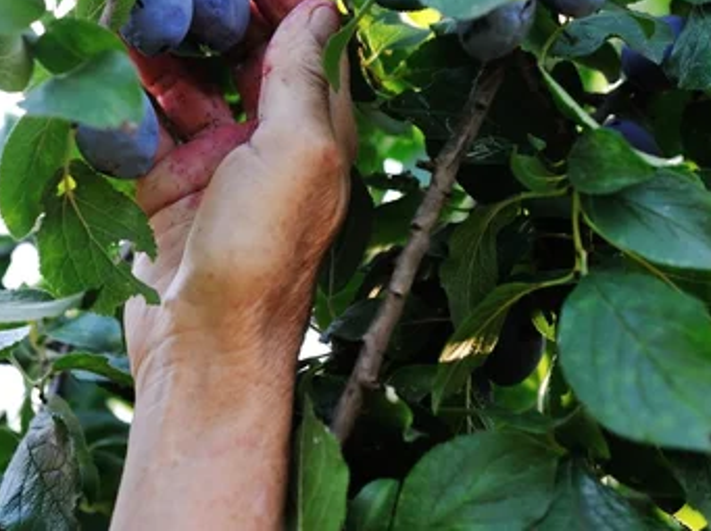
Give your best guess for how wide the thin twig located at (415, 253) is. Measure in cm.
Answer: 0.9cm
The cluster of plums located at (161, 32) is how far from the dark purple plum located at (159, 11) in cm?
Answer: 0.9cm
Estimate depth: the dark purple plum located at (159, 11).
A: 28.9cm B: 87.0cm C: 150.9cm D: 50.1cm
Answer: B: 87.0cm
